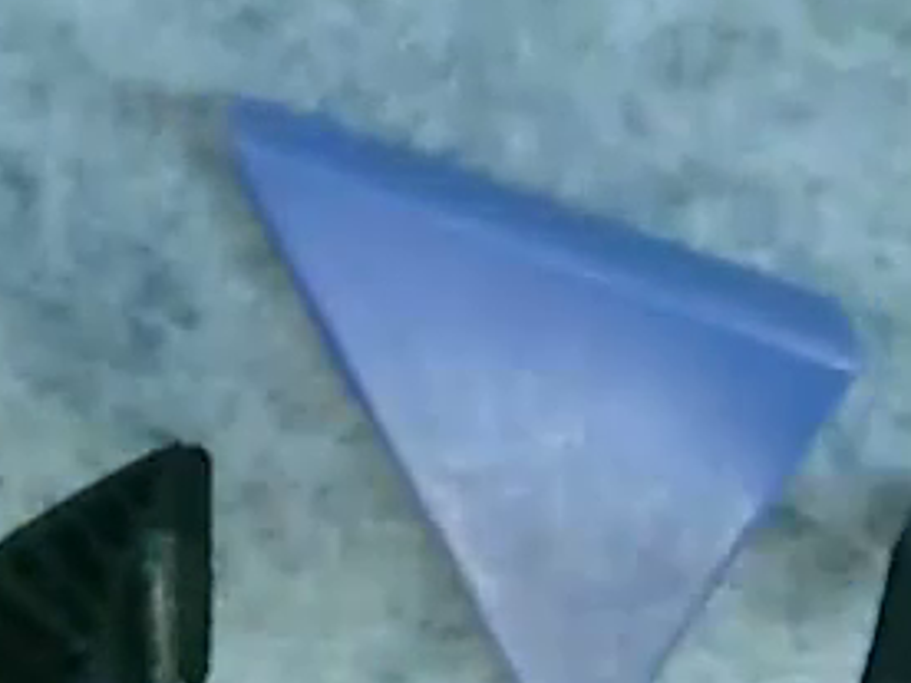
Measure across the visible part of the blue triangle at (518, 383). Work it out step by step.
Actual span ≈ 2.9 cm
Edge pixels: (394, 450), (737, 266)
Apparent span = √((737 − 394)² + (450 − 266)²) = 389 px
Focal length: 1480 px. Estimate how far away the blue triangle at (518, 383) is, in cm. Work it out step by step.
Depth = focal length × actual span / apparent span = 1480 × 2.9 / 389 = 11.0 cm
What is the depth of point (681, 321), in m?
0.107
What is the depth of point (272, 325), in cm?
11.9
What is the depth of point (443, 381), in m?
0.111
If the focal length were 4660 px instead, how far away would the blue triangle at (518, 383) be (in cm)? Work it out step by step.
Depth = focal length × actual span / apparent span = 4660 × 2.9 / 389 = 34.7 cm
